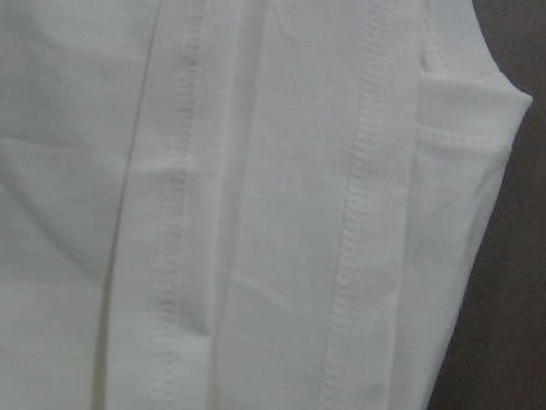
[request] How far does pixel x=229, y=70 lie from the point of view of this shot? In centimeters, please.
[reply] 21.8 cm.
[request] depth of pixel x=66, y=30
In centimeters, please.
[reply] 21.3 cm.
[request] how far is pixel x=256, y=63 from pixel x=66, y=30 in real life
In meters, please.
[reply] 0.065 m.
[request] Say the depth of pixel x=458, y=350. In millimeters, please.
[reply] 204 mm.
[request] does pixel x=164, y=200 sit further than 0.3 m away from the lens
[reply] No.
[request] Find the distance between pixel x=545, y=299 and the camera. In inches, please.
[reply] 8.3 in.
